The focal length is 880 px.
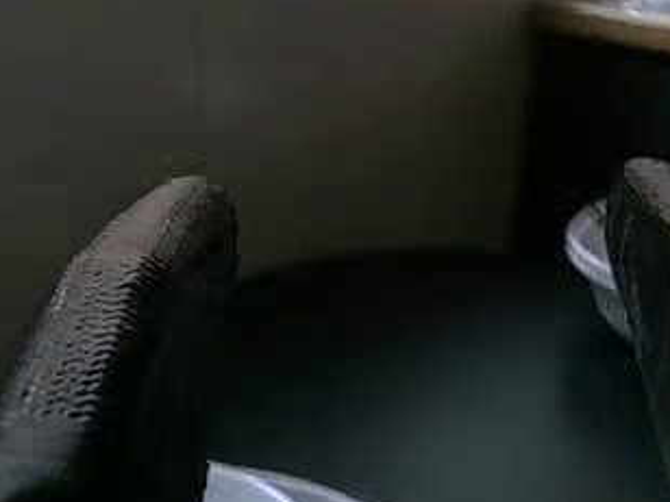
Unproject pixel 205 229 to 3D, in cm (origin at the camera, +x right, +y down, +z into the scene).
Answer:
(-1.3, -0.2, 8.8)

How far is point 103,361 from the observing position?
2.56 inches

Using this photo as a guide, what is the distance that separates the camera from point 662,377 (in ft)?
0.284

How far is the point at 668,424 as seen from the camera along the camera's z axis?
85mm

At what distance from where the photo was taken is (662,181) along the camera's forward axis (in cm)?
9.2

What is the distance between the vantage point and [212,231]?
3.52 inches

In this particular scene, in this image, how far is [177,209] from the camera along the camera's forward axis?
88 mm

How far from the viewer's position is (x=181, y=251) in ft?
0.262

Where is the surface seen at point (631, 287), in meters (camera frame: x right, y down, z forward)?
(0.032, 0.004, 0.095)

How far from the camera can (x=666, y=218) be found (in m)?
0.083

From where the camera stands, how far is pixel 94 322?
69 mm
